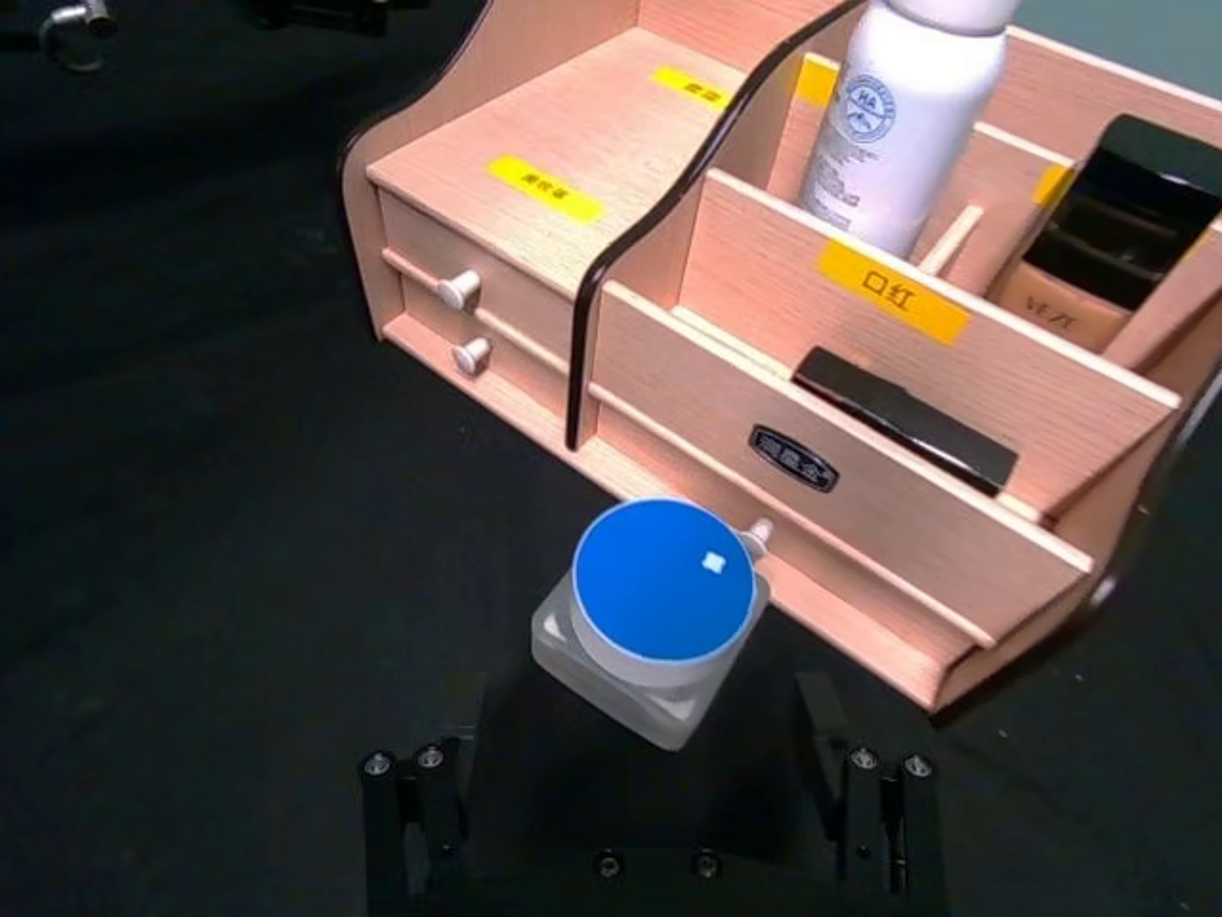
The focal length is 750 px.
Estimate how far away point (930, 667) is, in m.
0.26
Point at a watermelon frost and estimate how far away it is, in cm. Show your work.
Position in the image: (659, 608)
Opposite edges: (595, 705), (711, 512)
Size in pixels = sqrt((711 - 595)^2 + (705 - 512)^2) = 225 px
Actual size ≈ 7.0 cm
Distance from the camera = focal length * actual size / size in pixels = 750 * 7.0 / 225 = 23.3 cm
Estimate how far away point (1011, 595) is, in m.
0.21
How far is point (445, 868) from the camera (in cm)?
11.6
